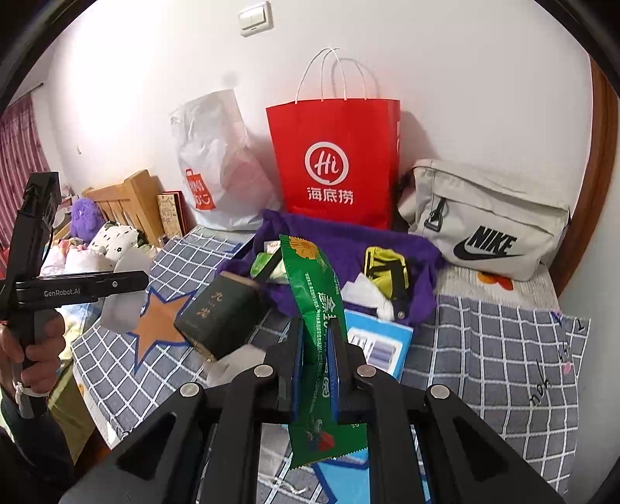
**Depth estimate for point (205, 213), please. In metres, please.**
0.515 metres.

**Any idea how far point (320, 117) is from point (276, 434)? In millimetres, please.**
471 millimetres.

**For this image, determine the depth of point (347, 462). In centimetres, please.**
19.2 centimetres.

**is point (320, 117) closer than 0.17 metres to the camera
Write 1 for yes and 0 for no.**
0

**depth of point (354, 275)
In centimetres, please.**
39.2 centimetres.

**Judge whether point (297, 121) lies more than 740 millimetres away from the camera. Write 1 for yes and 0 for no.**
0

